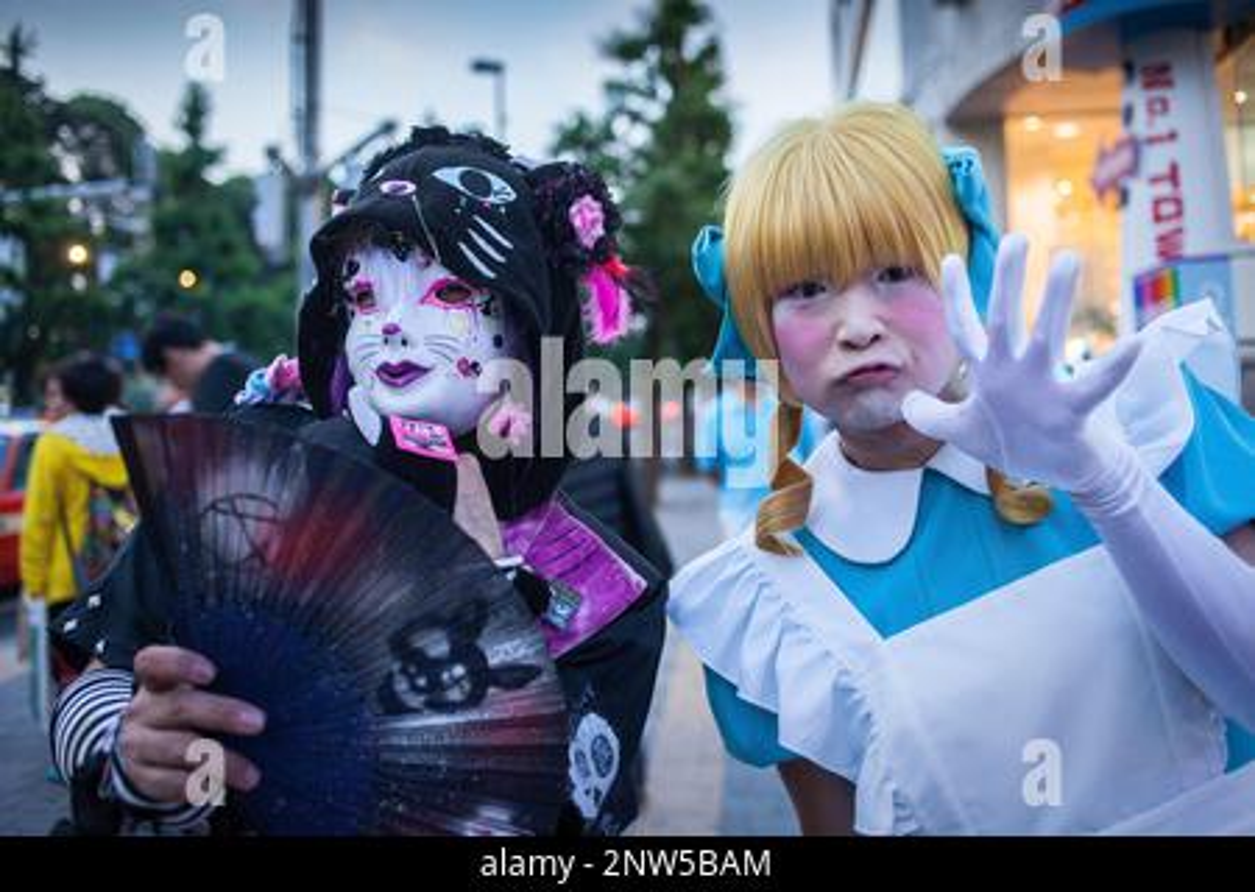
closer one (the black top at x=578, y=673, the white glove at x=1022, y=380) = The white glove
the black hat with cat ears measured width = 25.2 centimeters
